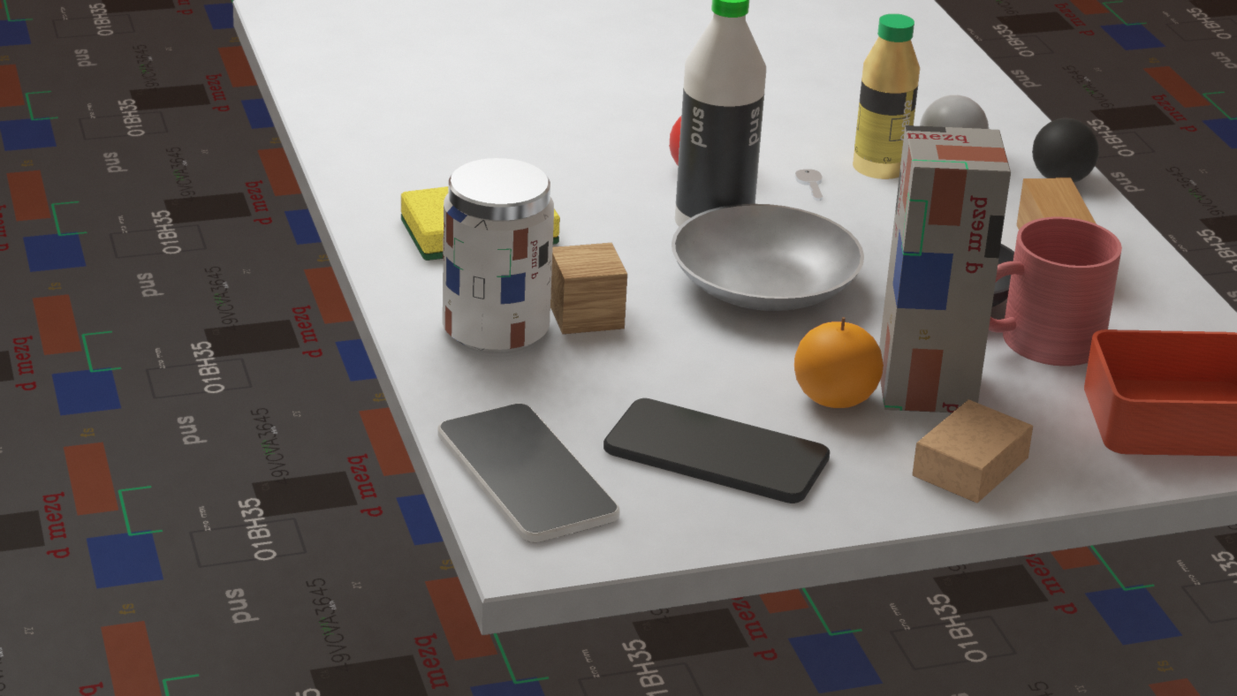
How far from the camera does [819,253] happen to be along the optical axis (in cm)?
206.2

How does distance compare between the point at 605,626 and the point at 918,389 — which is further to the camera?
the point at 605,626

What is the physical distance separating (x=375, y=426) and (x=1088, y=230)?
4.886ft

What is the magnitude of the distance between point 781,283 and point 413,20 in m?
0.582

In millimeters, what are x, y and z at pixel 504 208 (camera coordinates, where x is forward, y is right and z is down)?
(1866, -84, -102)

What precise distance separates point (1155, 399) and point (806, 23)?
701 mm

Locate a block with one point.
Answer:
(588, 288)

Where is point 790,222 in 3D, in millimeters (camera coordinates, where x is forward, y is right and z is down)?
(2081, 140, -103)

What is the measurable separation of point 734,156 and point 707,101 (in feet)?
0.177

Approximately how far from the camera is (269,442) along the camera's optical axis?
324.3 centimetres

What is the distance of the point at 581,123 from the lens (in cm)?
227.0

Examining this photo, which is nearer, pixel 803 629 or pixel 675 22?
pixel 675 22

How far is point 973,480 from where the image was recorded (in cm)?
178.5

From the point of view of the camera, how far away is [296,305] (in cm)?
353.6

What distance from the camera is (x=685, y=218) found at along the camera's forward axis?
6.901ft

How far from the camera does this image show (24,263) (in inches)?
141.65

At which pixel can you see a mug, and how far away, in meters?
(1058, 290), 1.922 meters

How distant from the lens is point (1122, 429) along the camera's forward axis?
6.050ft

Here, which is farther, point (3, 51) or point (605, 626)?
point (3, 51)
